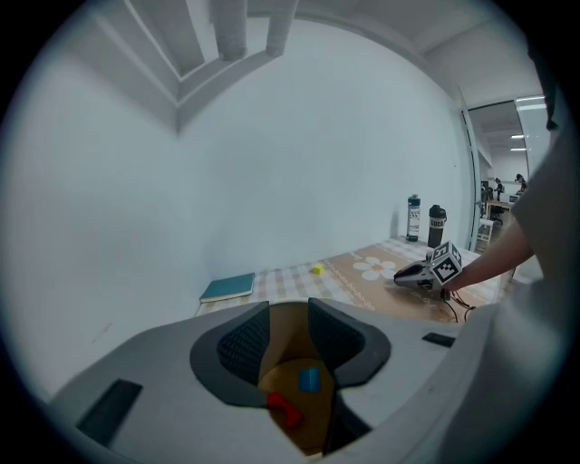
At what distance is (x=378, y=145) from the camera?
0.615m

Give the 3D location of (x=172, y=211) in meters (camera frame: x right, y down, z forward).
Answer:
(-0.430, -0.071, 0.404)

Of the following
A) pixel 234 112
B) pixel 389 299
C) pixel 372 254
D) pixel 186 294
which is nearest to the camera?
pixel 389 299

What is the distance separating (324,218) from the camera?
2.077ft

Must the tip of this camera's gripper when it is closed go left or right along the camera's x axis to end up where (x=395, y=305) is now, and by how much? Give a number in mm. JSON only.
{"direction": "right", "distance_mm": 290}

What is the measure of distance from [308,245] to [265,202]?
0.281 metres

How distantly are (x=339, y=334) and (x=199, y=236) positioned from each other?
645 millimetres

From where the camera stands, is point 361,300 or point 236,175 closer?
point 361,300

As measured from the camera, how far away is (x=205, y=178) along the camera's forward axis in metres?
0.501

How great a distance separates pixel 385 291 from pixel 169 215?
773 mm

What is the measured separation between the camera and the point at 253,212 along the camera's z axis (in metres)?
0.569

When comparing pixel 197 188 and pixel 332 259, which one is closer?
pixel 197 188

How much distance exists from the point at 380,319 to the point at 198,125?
78.8 cm

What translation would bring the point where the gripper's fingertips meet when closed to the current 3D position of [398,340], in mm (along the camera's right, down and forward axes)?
(41, -4, -68)

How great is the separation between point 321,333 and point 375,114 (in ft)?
3.352

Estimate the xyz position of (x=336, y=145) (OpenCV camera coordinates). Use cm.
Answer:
(22.0, -41.2, 57.5)

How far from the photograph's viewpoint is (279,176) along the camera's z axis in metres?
0.558

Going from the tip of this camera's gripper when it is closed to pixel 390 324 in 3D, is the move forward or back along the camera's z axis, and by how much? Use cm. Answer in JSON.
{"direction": "back", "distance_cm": 5.6}

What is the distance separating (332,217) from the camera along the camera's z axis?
2.097 ft

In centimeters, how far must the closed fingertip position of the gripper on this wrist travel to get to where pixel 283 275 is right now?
48.6

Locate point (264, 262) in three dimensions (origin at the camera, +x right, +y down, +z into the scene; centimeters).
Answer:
(-12.3, 14.6, 62.0)

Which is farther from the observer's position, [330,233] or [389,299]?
[330,233]

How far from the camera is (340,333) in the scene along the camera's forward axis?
6.6cm

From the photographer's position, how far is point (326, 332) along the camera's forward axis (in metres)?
0.079

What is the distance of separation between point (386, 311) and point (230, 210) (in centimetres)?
65.2

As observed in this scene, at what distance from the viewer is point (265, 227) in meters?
0.590

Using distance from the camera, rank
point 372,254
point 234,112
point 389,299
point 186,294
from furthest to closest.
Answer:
point 372,254 → point 234,112 → point 186,294 → point 389,299
